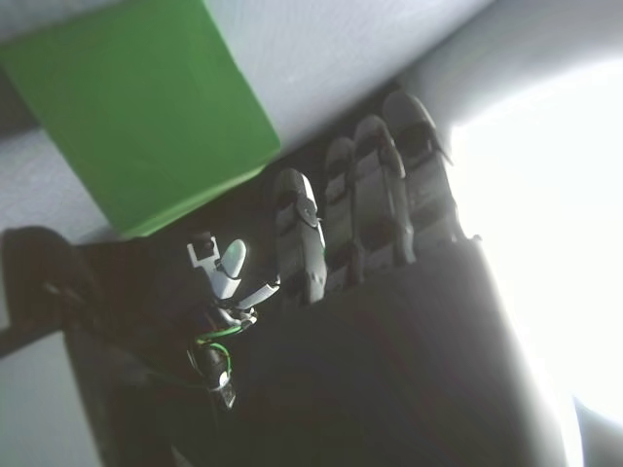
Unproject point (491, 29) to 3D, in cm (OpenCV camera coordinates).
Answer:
(20.3, -28.3, 40.8)

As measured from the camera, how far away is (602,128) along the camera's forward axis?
0.370 m

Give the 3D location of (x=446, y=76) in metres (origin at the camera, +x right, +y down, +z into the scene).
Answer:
(0.175, -0.267, 0.496)

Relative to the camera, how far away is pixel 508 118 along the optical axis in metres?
0.455

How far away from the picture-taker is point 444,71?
0.493 m

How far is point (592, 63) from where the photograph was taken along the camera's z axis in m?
0.347

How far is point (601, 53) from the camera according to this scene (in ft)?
1.108

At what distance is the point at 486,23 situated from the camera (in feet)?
1.343

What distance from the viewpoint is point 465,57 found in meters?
0.455

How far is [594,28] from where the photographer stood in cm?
33.1

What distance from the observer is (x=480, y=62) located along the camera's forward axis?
44.2cm

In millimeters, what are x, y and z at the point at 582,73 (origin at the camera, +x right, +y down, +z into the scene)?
(285, -200, 359)
